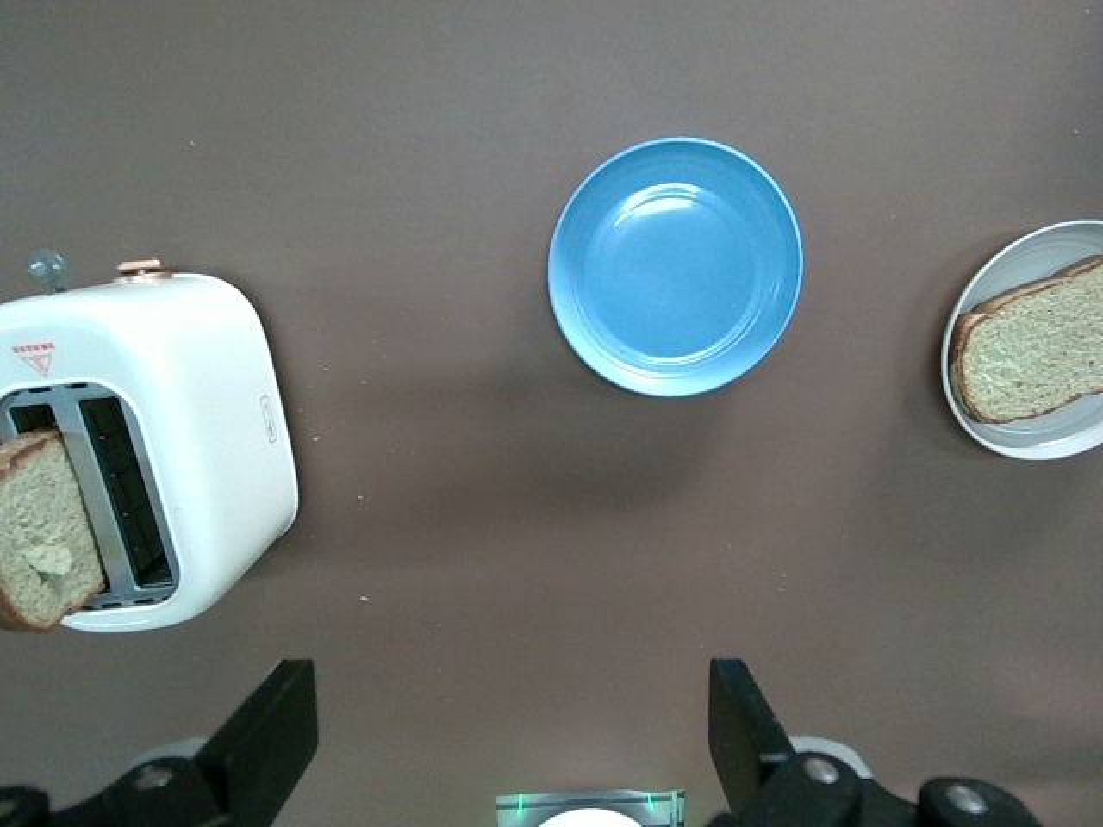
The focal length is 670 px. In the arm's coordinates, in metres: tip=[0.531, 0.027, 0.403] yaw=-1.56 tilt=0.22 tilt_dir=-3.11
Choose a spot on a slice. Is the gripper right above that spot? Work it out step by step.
Slice: at (52, 572)
Where the gripper would land: (540, 347)
Error right in the image ≈ -0.287 m
Error up in the image ≈ -0.086 m
Image right, in the arm's axes = (cos(yaw), sin(yaw)) = (cos(-1.56), sin(-1.56)) = (0.011, -1.000)
Image up, in the arm's axes = (-sin(yaw), cos(yaw)) = (1.000, 0.011)
Move = error right × image right + error up × image up = -0.287 × (0.011, -1.000) + (-0.086) × (1.000, 0.011) = (-0.089, 0.286) m
Target = tip + move = (0.531, 0.027) + (-0.089, 0.286) = (0.442, 0.313) m
Length of the move = √((-0.089)² + 0.286²) = 0.300 m
Lined up (within 0.02 m)? 0.300 ≥ 0.02, so no
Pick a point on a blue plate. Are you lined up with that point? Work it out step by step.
Blue plate: at (676, 262)
Where the gripper would land: (540, 347)
Error right in the image ≈ 0.111 m
Error up in the image ≈ 0.067 m
Image right, in the arm's axes = (cos(yaw), sin(yaw)) = (cos(-1.56), sin(-1.56)) = (0.011, -1.000)
Image up, in the arm's axes = (-sin(yaw), cos(yaw)) = (1.000, 0.011)
Move = error right × image right + error up × image up = 0.111 × (0.011, -1.000) + 0.067 × (1.000, 0.011) = (0.068, -0.110) m
Target = tip + move = (0.531, 0.027) + (0.068, -0.110) = (0.599, -0.083) m
Length of the move = √(0.068² + (-0.110)²) = 0.129 m
Lined up (within 0.02 m)? 0.129 ≥ 0.02, so no
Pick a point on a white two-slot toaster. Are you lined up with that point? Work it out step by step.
White two-slot toaster: at (147, 366)
Where the gripper would land: (540, 347)
Error right in the image ≈ -0.233 m
Error up in the image ≈ 0.027 m (as if seen from straight overhead; perspective puts the point's pixel below the landing spot)
Image right, in the arm's axes = (cos(yaw), sin(yaw)) = (cos(-1.56), sin(-1.56)) = (0.011, -1.000)
Image up, in the arm's axes = (-sin(yaw), cos(yaw)) = (1.000, 0.011)
Move = error right × image right + error up × image up = -0.233 × (0.011, -1.000) + 0.027 × (1.000, 0.011) = (0.024, 0.233) m
Target = tip + move = (0.531, 0.027) + (0.024, 0.233) = (0.555, 0.260) m
Length of the move = √(0.024² + 0.233²) = 0.234 m
Lined up (within 0.02 m)? 0.234 ≥ 0.02, so no
